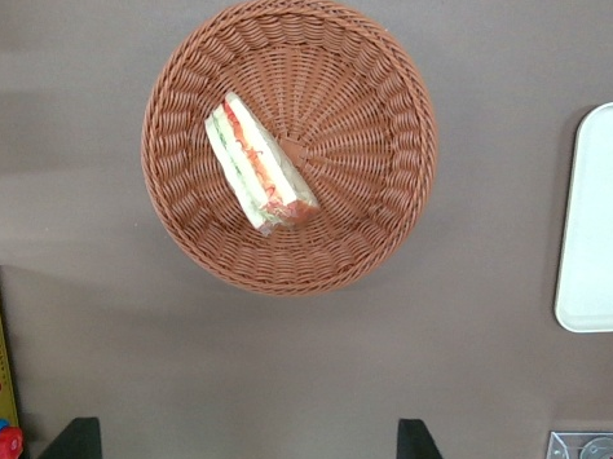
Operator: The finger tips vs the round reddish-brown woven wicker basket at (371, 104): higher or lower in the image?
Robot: In the image, the finger tips appear lower than the round reddish-brown woven wicker basket at (371, 104).
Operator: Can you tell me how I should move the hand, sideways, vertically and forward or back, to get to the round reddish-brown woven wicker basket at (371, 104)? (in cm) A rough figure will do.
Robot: Estimate: 10 centimeters to the right, 16 centimeters up and 39 centimeters forward.
